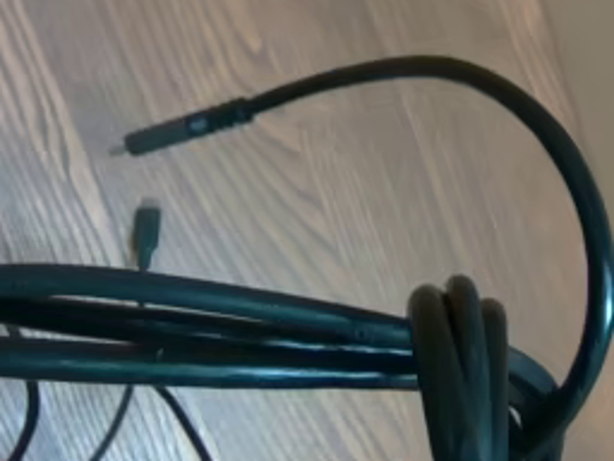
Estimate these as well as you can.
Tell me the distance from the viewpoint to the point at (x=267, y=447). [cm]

Estimated at 48.5 cm.

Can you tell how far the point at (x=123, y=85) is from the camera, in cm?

About 46.9 cm from the camera.

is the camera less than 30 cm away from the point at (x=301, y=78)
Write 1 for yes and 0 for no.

0

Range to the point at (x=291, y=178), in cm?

Estimated at 50.9 cm.

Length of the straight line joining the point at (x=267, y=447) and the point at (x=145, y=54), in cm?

About 23.9 cm.

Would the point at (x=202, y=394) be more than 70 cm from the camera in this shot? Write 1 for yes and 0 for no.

0

